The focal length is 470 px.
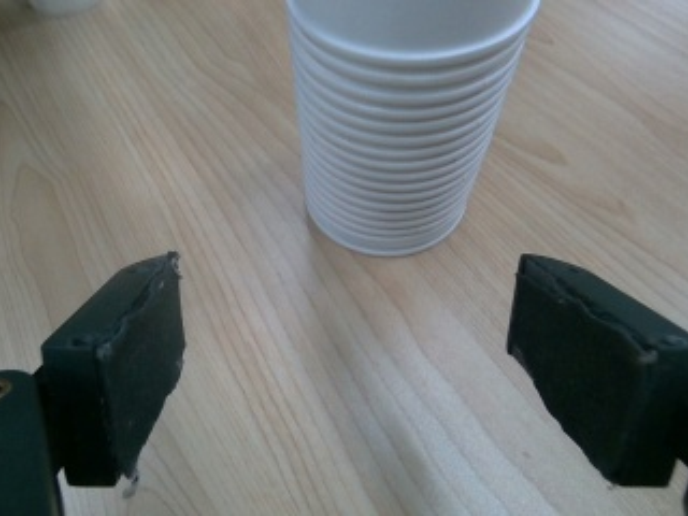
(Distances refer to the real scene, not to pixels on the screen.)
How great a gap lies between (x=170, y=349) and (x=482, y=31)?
107mm

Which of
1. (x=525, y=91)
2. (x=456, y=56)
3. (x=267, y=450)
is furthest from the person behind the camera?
(x=525, y=91)

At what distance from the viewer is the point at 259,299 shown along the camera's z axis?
189mm

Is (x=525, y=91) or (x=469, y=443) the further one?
(x=525, y=91)

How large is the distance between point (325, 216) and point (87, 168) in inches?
5.06

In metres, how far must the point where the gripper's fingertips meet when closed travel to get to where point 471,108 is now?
0.070

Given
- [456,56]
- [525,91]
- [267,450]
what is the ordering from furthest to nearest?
[525,91] → [267,450] → [456,56]

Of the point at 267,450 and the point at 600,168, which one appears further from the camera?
the point at 600,168

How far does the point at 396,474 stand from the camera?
156 millimetres

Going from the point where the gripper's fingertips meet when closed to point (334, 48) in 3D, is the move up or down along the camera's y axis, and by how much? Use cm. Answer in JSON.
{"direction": "up", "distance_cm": 6.3}

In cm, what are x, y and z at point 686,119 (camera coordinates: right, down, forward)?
(16.7, -6.8, 24.1)

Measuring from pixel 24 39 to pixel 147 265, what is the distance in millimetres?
292

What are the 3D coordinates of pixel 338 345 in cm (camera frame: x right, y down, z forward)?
(-0.2, 3.3, 17.9)

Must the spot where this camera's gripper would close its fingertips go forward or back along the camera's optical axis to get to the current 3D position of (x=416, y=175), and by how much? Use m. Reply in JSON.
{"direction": "forward", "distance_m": 0.047}

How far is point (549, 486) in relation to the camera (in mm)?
154

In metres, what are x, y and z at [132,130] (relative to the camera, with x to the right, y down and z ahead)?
(-0.113, -0.068, 0.240)

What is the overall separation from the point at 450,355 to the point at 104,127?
0.684 feet

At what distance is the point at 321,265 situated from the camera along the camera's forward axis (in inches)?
7.77

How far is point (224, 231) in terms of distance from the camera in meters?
0.206

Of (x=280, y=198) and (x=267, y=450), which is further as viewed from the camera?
(x=280, y=198)

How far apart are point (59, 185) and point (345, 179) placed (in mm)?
151

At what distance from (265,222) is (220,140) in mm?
59

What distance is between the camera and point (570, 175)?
223mm

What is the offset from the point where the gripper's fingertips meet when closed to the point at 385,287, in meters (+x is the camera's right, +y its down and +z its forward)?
(0.016, 0.005, 0.080)

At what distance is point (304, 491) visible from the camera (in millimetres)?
152

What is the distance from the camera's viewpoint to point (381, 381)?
17.2cm

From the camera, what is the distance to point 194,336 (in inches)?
7.09
